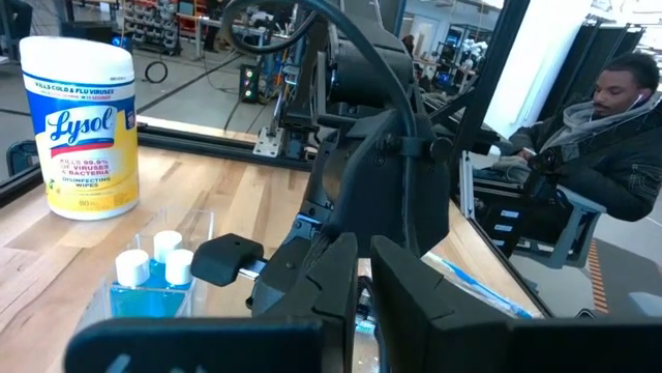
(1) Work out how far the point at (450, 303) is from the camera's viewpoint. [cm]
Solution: 6.3 centimeters.
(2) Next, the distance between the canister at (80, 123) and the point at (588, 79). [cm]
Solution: 436.2 centimeters.
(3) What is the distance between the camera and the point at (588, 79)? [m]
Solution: 3.434 meters.
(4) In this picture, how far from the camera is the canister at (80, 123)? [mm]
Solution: 381 millimeters.
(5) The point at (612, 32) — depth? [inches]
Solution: 130.6 inches.
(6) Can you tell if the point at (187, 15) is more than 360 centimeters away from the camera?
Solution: Yes.
